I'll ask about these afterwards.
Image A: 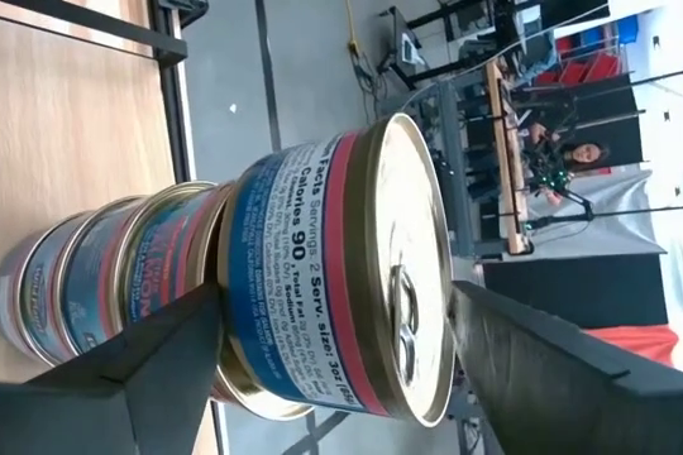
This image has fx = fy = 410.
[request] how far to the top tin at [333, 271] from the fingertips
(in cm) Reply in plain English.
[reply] Measured at the fingertips, my distance to the top tin at [333, 271] is 2.0 centimeters.
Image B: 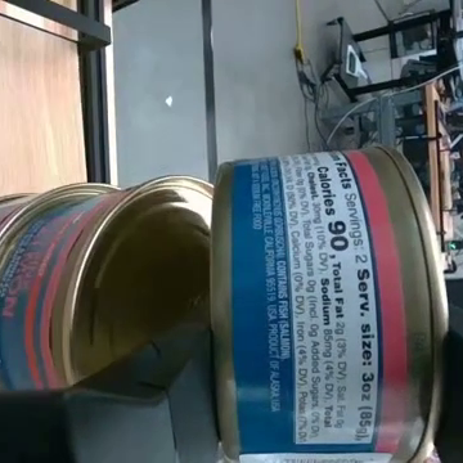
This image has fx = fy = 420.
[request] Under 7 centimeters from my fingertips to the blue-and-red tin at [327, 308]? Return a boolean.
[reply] True
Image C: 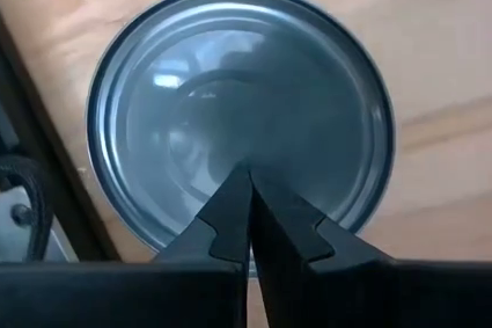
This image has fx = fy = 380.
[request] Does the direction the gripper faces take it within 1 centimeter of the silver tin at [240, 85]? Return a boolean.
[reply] False
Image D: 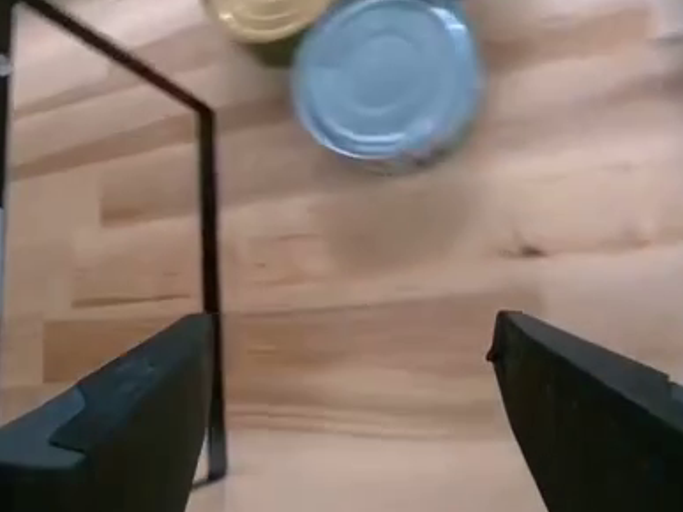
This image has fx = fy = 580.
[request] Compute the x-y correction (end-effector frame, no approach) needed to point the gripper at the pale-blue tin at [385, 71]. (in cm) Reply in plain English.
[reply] Before approaching the pale-blue tin at [385, 71], the arm must first move 2.4 centimeters to the right and 3.6 centimeters up.
